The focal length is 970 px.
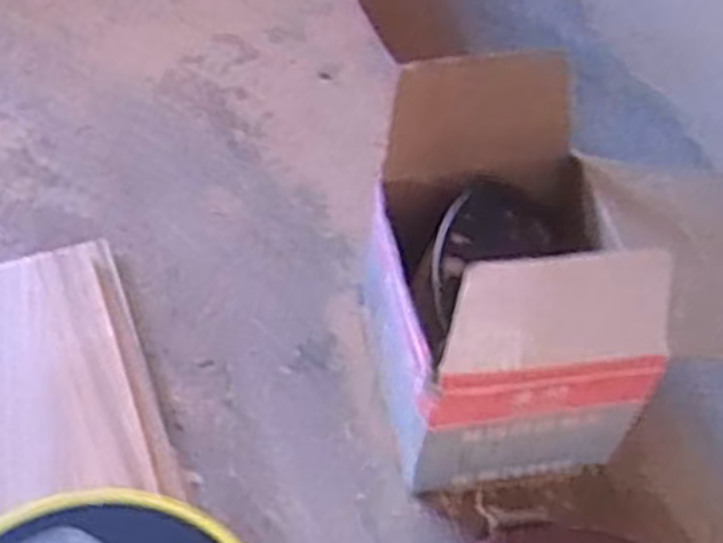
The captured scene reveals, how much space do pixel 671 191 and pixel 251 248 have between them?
246 millimetres

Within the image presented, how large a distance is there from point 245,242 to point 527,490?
0.226m

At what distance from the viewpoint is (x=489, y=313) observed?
0.420 metres

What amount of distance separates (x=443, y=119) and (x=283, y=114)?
0.628 ft

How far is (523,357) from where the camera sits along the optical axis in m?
0.421

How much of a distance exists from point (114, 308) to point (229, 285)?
2.77 inches

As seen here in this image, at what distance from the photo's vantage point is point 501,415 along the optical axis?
445 mm

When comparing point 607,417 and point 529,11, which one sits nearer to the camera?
point 607,417

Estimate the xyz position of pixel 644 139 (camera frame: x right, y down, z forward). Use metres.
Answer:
(0.191, -0.089, 0.662)

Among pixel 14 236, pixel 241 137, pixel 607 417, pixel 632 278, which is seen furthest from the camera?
pixel 241 137

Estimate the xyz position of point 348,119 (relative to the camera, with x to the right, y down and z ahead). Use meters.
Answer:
(-0.010, -0.106, 0.675)

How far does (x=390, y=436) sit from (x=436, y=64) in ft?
0.640

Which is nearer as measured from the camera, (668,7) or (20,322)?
(20,322)

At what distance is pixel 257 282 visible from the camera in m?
0.582

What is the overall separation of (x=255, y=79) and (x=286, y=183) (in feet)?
0.347

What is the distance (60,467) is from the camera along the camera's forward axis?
0.483m

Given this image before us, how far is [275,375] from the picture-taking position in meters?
0.542

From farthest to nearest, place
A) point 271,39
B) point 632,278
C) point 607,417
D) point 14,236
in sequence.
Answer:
point 271,39 > point 14,236 > point 607,417 > point 632,278

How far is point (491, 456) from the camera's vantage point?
0.480m

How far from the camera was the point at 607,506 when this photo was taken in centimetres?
51.2

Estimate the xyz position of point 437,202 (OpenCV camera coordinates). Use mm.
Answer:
(39, -35, 500)

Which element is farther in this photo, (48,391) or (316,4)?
(316,4)

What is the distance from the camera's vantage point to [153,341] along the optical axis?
54.8cm
